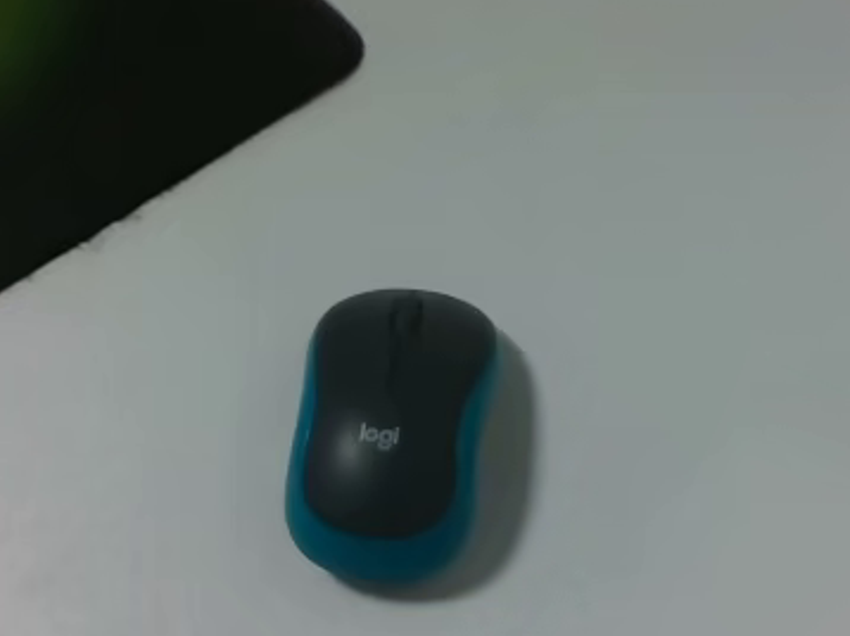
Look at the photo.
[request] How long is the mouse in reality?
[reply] I'd say 91 mm.
